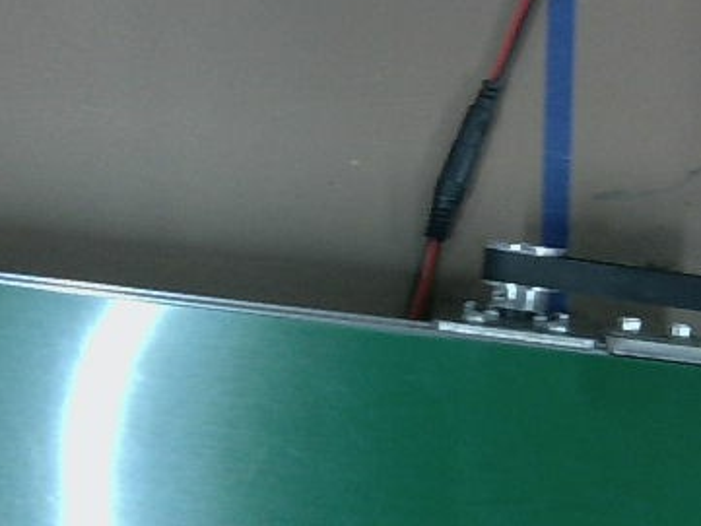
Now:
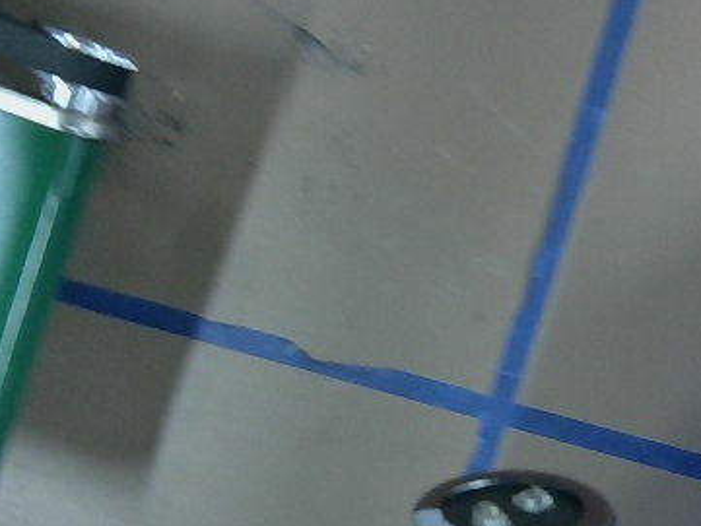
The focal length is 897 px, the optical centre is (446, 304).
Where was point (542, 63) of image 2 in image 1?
out of view
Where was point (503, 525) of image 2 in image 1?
out of view
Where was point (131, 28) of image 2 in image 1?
out of view
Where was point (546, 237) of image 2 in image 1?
out of view
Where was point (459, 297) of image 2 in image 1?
out of view
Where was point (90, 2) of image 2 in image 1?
[700, 233]
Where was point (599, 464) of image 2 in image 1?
out of view
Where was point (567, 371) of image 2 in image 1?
out of view
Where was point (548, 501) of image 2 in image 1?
out of view
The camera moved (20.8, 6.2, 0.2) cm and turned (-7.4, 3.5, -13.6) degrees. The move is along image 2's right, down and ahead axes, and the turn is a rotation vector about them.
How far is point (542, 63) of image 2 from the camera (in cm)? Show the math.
Match in image 1: out of view, so can't triangulate
Depth ≈ 32.0 cm
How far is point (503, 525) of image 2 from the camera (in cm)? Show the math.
Match in image 1: out of view, so can't triangulate
Depth ≈ 12.4 cm
